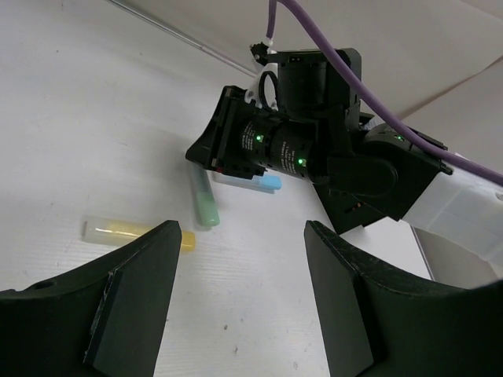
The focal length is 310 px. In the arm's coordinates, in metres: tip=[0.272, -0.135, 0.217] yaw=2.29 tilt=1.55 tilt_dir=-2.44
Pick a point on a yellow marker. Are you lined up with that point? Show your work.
Yellow marker: at (102, 231)
Where the gripper would land, going straight down: (117, 321)
Offset right in the picture ≈ -0.037 m
Offset up in the picture ≈ 0.080 m
Picture right, in the arm's axes = (cos(yaw), sin(yaw)) = (cos(2.29), sin(2.29)) = (-0.659, 0.752)
Picture up, in the arm's axes = (-sin(yaw), cos(yaw)) = (-0.752, -0.659)
Move = offset right × picture right + offset up × picture up = -0.037 × (-0.659, 0.752) + 0.080 × (-0.752, -0.659) = (-0.036, -0.081) m
New position = tip + move = (0.272, -0.135) + (-0.036, -0.081) = (0.236, -0.216) m
Length of the move = √((-0.036)² + (-0.081)²) = 0.089 m
Lined up (within 0.02 m)? 0.089 ≥ 0.02, so no
